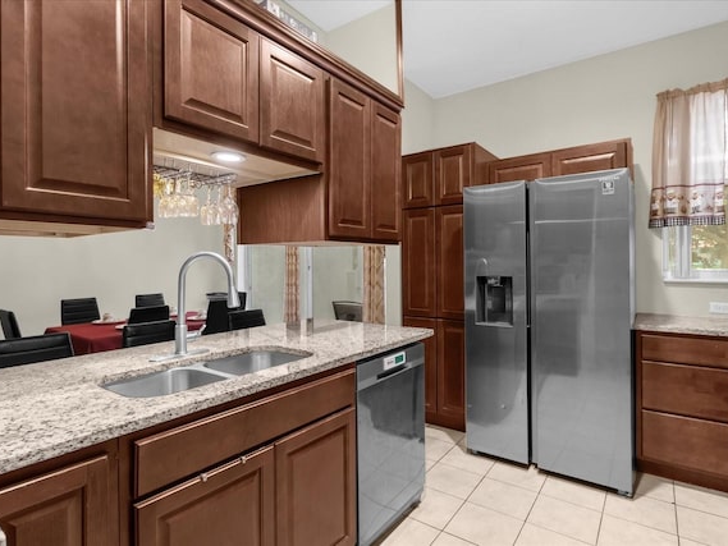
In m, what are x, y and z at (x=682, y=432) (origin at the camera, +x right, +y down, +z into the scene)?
(1.88, 0.94, 2.50)

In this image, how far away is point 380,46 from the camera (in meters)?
2.67

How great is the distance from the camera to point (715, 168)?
2.96m

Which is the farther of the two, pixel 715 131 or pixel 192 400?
pixel 715 131

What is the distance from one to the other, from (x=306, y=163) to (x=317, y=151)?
87 mm

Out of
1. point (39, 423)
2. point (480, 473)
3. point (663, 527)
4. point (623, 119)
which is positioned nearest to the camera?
point (39, 423)

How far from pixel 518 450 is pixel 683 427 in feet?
3.09

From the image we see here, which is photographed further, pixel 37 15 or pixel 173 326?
pixel 173 326

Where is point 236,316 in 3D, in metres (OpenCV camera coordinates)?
(-0.91, 0.31, 2.91)

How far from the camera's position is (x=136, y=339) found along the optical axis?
236 cm

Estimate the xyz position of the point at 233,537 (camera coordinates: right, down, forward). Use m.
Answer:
(-0.40, 0.82, 1.26)

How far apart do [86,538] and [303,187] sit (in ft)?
5.39

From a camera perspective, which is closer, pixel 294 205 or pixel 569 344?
pixel 294 205

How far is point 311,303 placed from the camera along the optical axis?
4.14 m

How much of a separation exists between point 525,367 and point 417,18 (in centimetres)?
257

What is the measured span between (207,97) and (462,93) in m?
3.32

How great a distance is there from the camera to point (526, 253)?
2724 mm

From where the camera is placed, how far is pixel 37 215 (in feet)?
3.73

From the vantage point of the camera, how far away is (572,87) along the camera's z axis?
362 cm

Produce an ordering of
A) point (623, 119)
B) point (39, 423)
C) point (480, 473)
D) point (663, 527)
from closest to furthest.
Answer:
point (39, 423)
point (663, 527)
point (480, 473)
point (623, 119)

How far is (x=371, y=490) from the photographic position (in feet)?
6.23

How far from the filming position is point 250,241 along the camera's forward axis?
2.37 metres

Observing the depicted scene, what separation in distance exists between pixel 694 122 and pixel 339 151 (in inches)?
106
